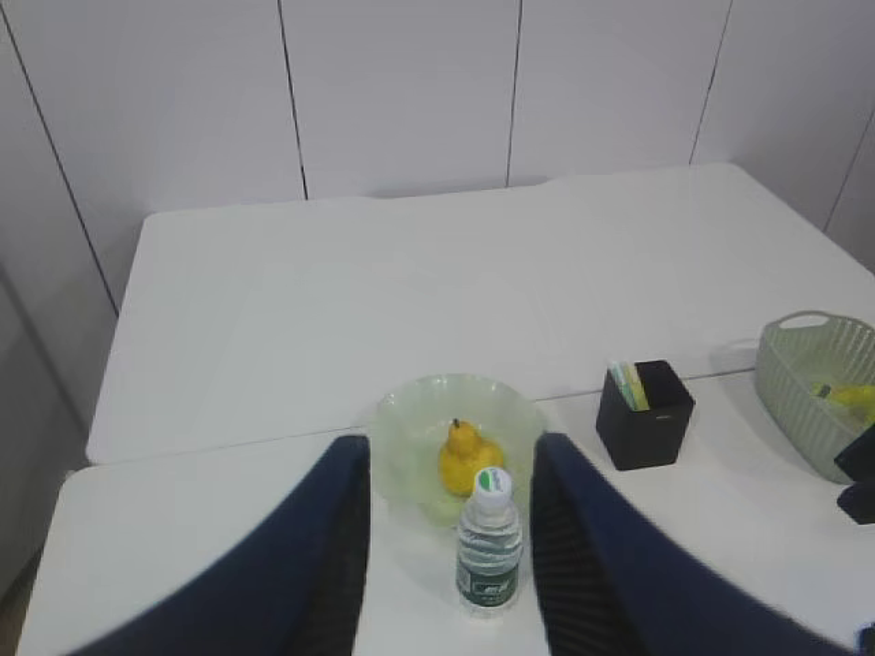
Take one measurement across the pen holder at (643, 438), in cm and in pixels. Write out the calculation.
Actual size ≈ 11.7 cm
Edge pixels: (597, 420), (692, 409)
Size in the image = sqrt((692 - 597)^2 + (420 - 409)^2) = 96 px
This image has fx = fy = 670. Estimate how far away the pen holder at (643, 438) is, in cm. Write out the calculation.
Distance from the camera = focal length * actual size / size in the image = 670 * 11.7 / 96 = 81.7 cm
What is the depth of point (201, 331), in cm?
99.1
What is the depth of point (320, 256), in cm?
115.0
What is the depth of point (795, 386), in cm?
79.0
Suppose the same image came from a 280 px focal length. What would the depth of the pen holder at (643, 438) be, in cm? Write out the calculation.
Distance from the camera = focal length * actual size / size in the image = 280 * 11.7 / 96 = 34.1 cm
